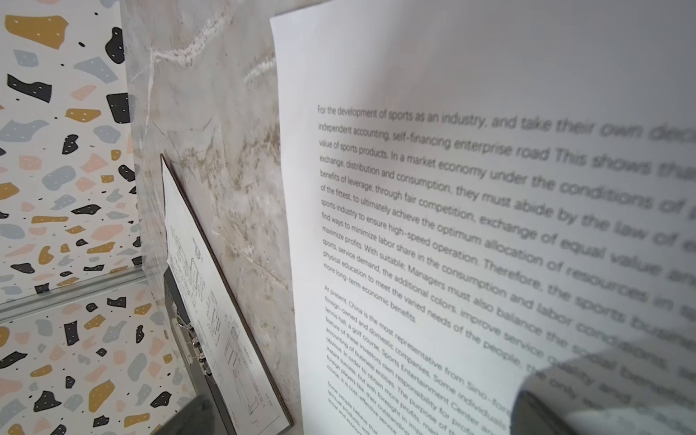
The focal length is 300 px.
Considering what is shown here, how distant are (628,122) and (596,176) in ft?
0.037

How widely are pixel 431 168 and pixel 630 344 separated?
0.217 ft

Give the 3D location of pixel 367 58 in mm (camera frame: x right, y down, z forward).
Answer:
(7, -52, 110)

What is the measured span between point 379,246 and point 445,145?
4.8cm

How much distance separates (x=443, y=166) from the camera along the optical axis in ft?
0.310

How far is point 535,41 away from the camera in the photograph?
70 mm

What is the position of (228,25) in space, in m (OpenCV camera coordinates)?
(-0.067, -0.102, 0.183)

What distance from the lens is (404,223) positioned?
11.1 cm

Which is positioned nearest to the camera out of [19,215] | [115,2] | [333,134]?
[333,134]

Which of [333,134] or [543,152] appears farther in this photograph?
[333,134]

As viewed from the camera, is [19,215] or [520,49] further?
[19,215]

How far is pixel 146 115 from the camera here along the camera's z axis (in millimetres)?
397

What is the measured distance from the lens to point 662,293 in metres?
0.060

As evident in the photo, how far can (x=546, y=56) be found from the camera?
69 mm

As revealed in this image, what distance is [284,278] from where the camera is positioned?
7.79 inches

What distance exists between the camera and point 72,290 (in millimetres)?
794

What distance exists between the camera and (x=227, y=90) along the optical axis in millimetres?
203

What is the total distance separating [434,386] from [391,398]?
32 mm

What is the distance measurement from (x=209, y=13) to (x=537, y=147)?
20.8 centimetres

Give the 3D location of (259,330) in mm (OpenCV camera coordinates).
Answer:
(-74, 90, 257)

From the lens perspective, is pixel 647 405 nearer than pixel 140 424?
Yes

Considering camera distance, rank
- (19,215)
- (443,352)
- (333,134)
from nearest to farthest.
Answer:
(443,352), (333,134), (19,215)
